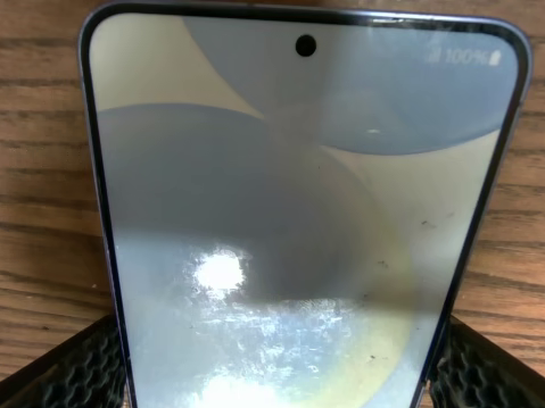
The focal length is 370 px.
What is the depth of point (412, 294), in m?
0.08
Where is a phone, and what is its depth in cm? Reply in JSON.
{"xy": [300, 126], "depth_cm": 6.4}
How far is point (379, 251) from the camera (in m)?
0.07
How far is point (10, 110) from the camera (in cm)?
7.2
